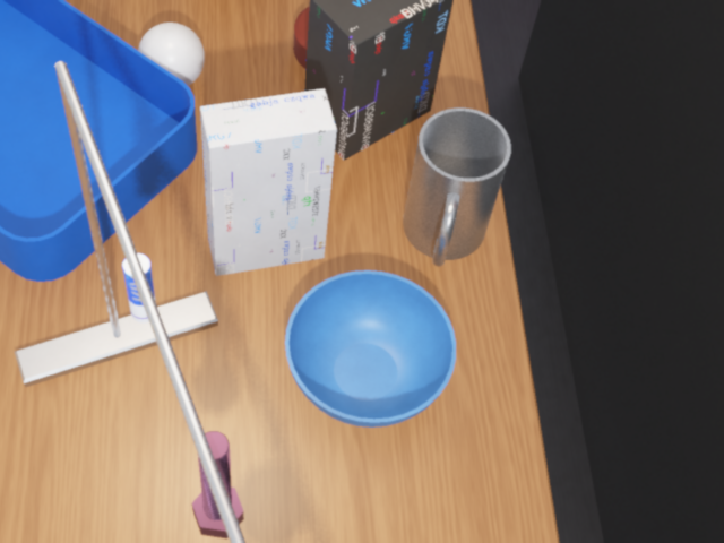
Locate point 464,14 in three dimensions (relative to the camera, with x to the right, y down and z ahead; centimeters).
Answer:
(10.1, -25.5, 114.4)

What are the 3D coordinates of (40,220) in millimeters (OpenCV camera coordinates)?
(-275, -44, 975)

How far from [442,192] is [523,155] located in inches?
38.08

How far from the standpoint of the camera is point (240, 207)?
0.886m

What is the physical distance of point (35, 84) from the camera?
3.450 ft

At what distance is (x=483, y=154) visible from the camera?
962 mm

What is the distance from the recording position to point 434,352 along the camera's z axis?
2.999 ft

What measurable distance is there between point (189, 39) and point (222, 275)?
22.4cm

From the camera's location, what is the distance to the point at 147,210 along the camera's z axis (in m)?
0.992

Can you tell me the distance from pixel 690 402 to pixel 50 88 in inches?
28.49

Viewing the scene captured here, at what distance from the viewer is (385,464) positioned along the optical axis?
88.8cm

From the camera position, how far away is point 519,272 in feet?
5.691

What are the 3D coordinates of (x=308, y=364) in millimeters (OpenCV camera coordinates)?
(-43, 74, 910)

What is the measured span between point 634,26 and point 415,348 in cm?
63.3

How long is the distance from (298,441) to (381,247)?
195 mm

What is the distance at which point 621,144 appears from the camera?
4.678ft

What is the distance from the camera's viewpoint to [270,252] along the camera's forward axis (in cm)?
95.3
